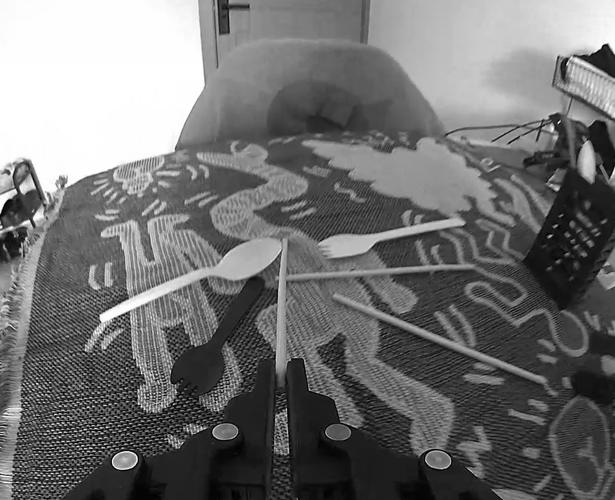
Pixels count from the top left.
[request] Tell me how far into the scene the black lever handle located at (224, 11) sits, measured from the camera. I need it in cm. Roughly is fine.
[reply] 121
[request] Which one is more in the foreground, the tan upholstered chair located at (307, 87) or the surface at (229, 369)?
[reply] surface at (229, 369)
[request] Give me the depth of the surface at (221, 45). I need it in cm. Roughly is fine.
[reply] 132
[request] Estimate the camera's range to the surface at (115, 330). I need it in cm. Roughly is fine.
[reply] 20
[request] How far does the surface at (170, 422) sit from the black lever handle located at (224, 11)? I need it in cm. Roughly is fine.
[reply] 167
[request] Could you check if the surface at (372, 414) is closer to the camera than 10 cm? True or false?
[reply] false
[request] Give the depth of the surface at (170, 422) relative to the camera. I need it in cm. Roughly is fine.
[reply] 16
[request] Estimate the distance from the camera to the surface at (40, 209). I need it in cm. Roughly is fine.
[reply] 132
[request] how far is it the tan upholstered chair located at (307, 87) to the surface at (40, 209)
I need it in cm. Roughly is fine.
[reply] 160
